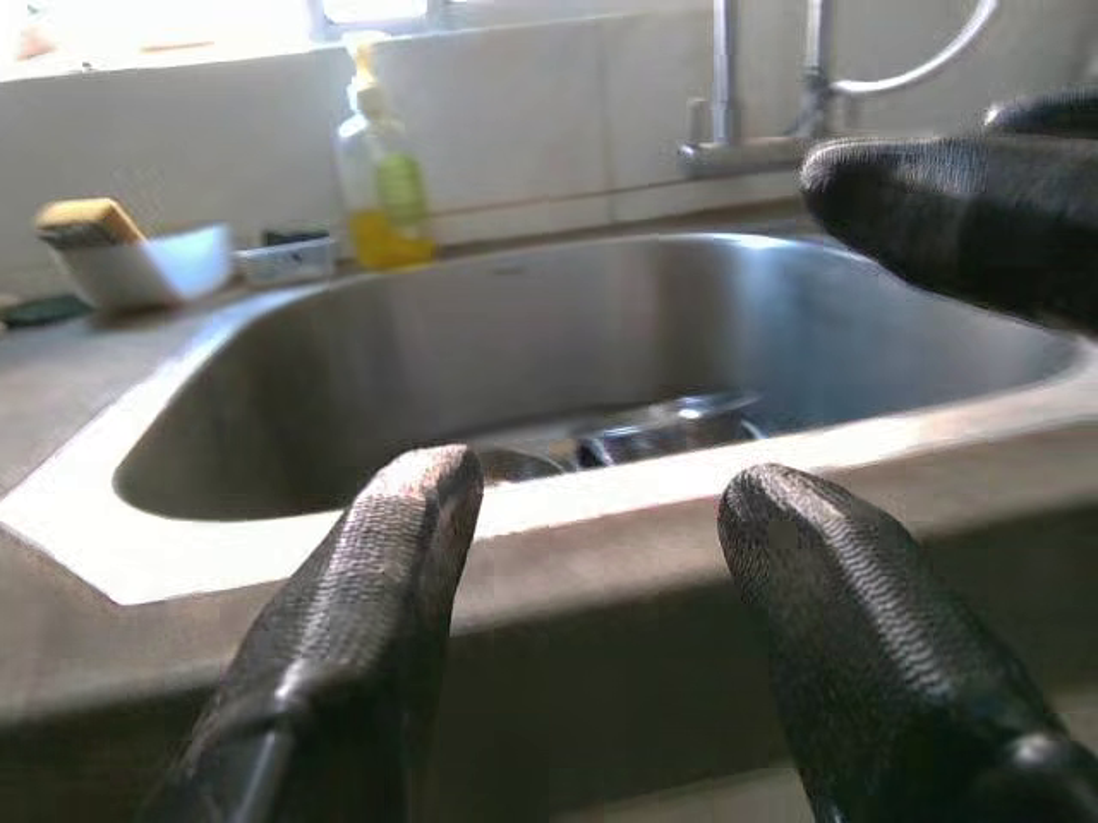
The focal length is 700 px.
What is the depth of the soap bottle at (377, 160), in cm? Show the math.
Real size: about 18.5 cm
Opposite edges: (356, 46), (397, 267)
Size in pixels = sqrt((397 - 356)^2 + (267 - 46)^2) = 225 px
Distance = focal length * real size / size in pixels = 700 * 18.5 / 225 = 57.6 cm
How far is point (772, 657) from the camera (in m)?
0.085
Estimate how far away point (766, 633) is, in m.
0.088
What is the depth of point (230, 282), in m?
0.619
